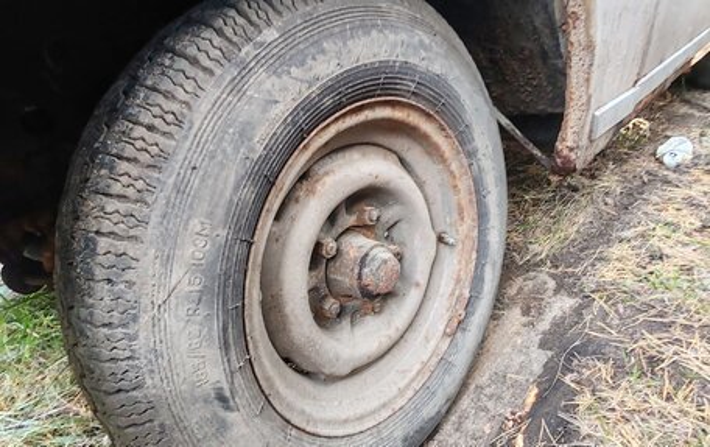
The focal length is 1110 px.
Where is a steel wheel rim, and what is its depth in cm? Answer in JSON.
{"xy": [416, 298], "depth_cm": 141.7}
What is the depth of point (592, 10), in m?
1.437
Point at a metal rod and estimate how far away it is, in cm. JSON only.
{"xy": [522, 139], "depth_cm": 158.0}
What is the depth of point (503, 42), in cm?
153.5
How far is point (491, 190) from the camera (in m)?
1.466
